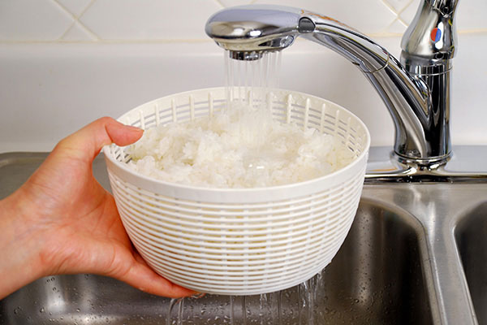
I'm curious how wide the white plastic colander at column 239, row 216 is. Answer in inches. Return JSON. Answer: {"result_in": 7.4}
Longest side of the faucet spout at column 361, row 54 — how long, in inches? Return JSON. Answer: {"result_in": 9.7}
Find the distance between the faucet spout at column 361, row 54 and the camera. Answer in inches. Return JSON. Answer: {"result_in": 29.6}
what depth is the white plastic colander at column 239, row 216 at
Answer in inches. Return JSON. Answer: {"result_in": 23.5}
